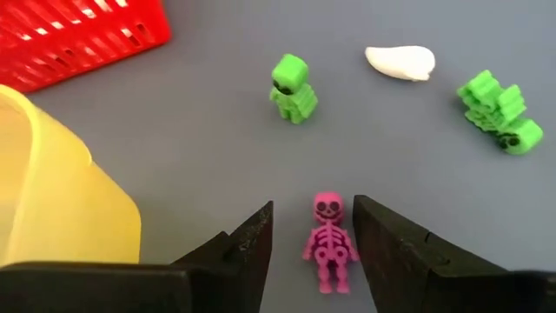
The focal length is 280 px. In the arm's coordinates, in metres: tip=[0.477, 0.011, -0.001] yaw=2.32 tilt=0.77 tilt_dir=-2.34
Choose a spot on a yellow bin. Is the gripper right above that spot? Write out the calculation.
Yellow bin: at (52, 200)
Where the gripper would land: (306, 211)
Error right in the picture ≈ -0.062 m
Error up in the picture ≈ -0.009 m, after correcting for the viewing angle (in raw pixels, the point is above the landing spot)
Picture right, in the arm's axes = (cos(yaw), sin(yaw)) = (cos(2.32), sin(2.32)) = (-0.681, 0.732)
Picture up, in the arm's axes = (-sin(yaw), cos(yaw)) = (-0.732, -0.681)
Move = error right × picture right + error up × picture up = -0.062 × (-0.681, 0.732) + (-0.009) × (-0.732, -0.681) = (0.049, -0.039) m
Goal = tip + move = (0.477, 0.011) + (0.049, -0.039) = (0.526, -0.028) m
Distance to move = √(0.049² + (-0.039)²) = 0.063 m
Lined up (within 0.02 m)? 0.063 ≥ 0.02, so no
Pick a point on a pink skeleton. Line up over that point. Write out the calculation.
Pink skeleton: at (329, 242)
Where the gripper would land: (306, 211)
Error right in the picture ≈ 0.008 m
Error up in the picture ≈ -0.014 m
Picture right, in the arm's axes = (cos(yaw), sin(yaw)) = (cos(2.32), sin(2.32)) = (-0.681, 0.732)
Picture up, in the arm's axes = (-sin(yaw), cos(yaw)) = (-0.732, -0.681)
Move = error right × picture right + error up × picture up = 0.008 × (-0.681, 0.732) + (-0.014) × (-0.732, -0.681) = (0.005, 0.015) m
Goal = tip + move = (0.477, 0.011) + (0.005, 0.015) = (0.482, 0.026) m
Distance to move = √(0.005² + 0.015²) = 0.016 m
Lined up already (within 0.02 m)? 0.016 < 0.02, so yes
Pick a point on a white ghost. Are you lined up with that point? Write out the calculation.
White ghost: at (399, 63)
Where the gripper would land: (306, 211)
Error right in the picture ≈ 0.042 m
Error up in the picture ≈ 0.062 m
Picture right, in the arm's axes = (cos(yaw), sin(yaw)) = (cos(2.32), sin(2.32)) = (-0.681, 0.732)
Picture up, in the arm's axes = (-sin(yaw), cos(yaw)) = (-0.732, -0.681)
Move = error right × picture right + error up × picture up = 0.042 × (-0.681, 0.732) + 0.062 × (-0.732, -0.681) = (-0.074, -0.011) m
Goal = tip + move = (0.477, 0.011) + (-0.074, -0.011) = (0.403, 0.000) m
Distance to move = √((-0.074)² + (-0.011)²) = 0.075 m
Lined up (within 0.02 m)? 0.075 ≥ 0.02, so no
